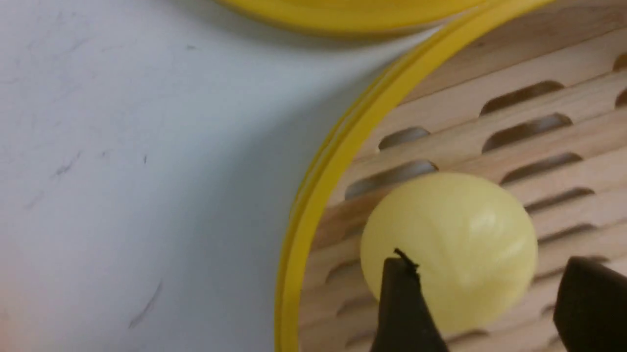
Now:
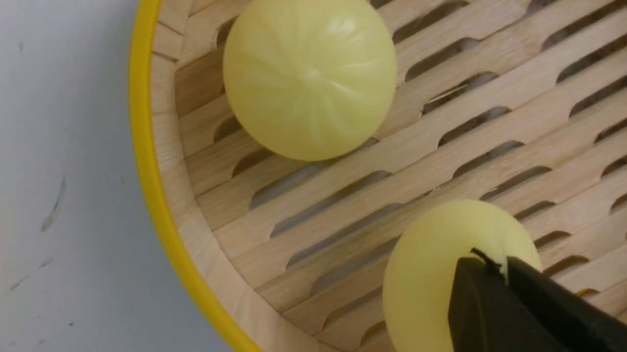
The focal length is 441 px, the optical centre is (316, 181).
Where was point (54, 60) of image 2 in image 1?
[171, 168]
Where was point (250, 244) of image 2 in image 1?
out of view
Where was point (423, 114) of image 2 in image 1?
[532, 286]
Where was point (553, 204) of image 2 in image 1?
out of view
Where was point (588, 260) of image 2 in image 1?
out of view
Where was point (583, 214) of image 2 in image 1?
out of view
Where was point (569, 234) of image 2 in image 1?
out of view
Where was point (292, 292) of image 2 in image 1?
out of view
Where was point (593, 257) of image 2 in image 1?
out of view
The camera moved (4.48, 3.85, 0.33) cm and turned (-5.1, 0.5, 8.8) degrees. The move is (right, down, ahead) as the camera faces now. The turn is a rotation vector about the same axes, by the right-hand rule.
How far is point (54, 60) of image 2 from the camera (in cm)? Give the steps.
Same point in image 1: (171, 168)
Lens distortion: small
With the camera's turn undone = (171, 168) rotated by (5.1, -0.5, -8.8) degrees = (163, 151)
Disparity in x = 163 - 54 = 109 px
Pixels from centre = 163 - 316 = -153 px
Depth = (focal length * move right - pixels from centre * move ahead) / disparity = (441 * 4.48 - (-153) * 0.33) / 109 = (1975.68 - (-50.49)) / 109 = 2026.17 / 109 = 18.6 cm
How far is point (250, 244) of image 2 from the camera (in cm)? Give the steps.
Same point in image 1: out of view, so can't triangulate
Depth ≈ 16.8 cm
